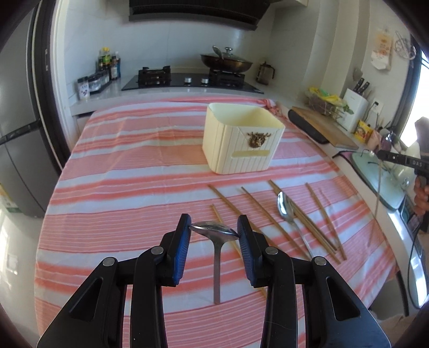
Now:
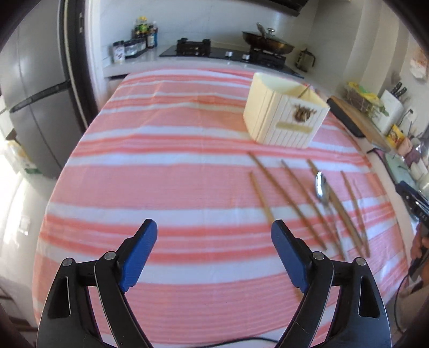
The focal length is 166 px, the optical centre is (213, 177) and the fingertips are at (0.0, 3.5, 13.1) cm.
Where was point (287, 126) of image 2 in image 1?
[244, 154]
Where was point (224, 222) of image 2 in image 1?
[191, 256]
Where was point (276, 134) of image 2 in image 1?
[234, 162]
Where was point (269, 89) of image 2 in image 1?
[220, 123]
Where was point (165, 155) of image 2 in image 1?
[132, 198]
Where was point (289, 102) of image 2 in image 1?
[241, 132]
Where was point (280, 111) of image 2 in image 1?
[233, 142]
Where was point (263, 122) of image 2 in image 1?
[219, 154]
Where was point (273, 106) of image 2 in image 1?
[225, 139]
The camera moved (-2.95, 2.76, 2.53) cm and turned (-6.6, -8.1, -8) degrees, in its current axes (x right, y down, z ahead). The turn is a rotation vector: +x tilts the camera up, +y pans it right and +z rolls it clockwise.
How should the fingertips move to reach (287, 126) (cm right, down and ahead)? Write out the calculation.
Same point in image 1: (244, 154)
Lens distortion: too large to triangulate
Estimated depth ≈ 30.3 cm
Right of the camera ≈ 15.3 cm
Down from the camera ≈ -10.3 cm
Offset = (right, down, depth) - fingertips = (15.3, -10.3, 30.3) - (0.0, 3.5, 13.1) = (15.3, -13.8, 17.2) cm
Between the fingers? no
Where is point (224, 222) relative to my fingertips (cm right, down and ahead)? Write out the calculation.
Same point in image 1: (191, 256)
Lens distortion: too large to triangulate
Estimated depth ≈ 22.7 cm
Right of the camera ≈ 1.7 cm
Down from the camera ≈ 6.4 cm
Offset = (right, down, depth) - fingertips = (1.7, 6.4, 22.7) - (0.0, 3.5, 13.1) = (1.7, 2.9, 9.6) cm
Between the fingers? no
